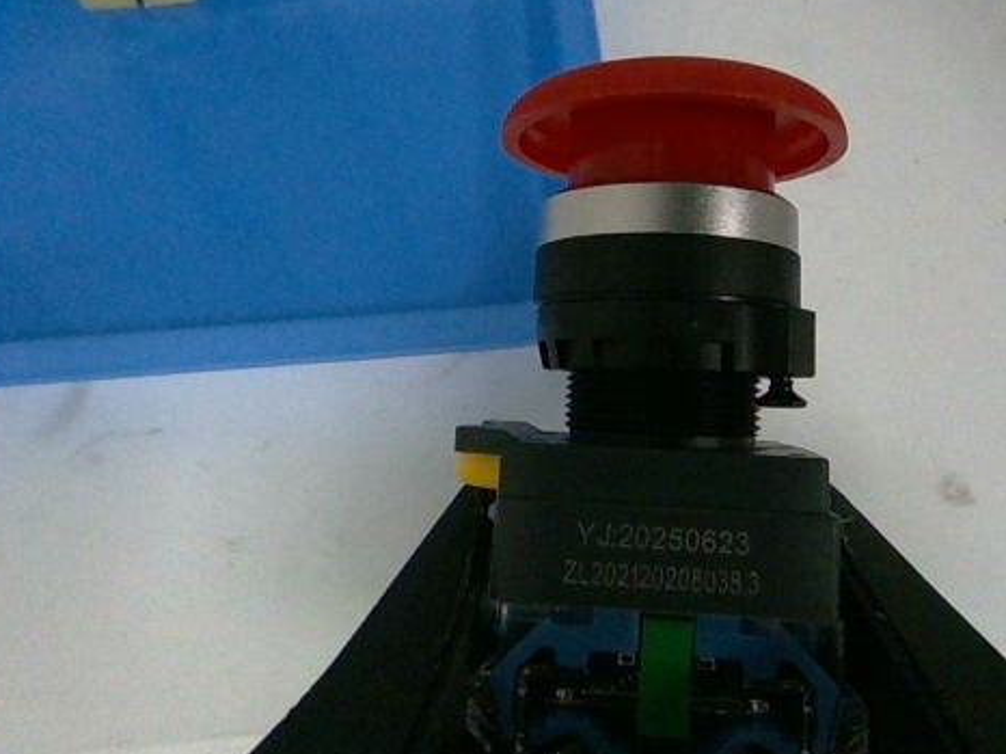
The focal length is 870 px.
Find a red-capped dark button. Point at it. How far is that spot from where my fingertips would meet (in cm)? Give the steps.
Where the fingertips would meet: pixel (634, 479), depth ≈ 10.2 cm
Red-capped dark button: pixel (672, 135), depth ≈ 8.3 cm
Forward = object depth - fingertip depth = 8.3 - 10.2 = -1.9 cm
Right of the fingertips ≈ 0.2 cm
Down from the fingertips ≈ -3.7 cm
Distance = √(forward² + right² + down²) = √((-1.9)² + 0.2² + (-3.7)²) = 4.2 cm
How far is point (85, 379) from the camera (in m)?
0.243
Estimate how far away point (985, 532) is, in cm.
25.1
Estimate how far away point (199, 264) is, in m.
0.288
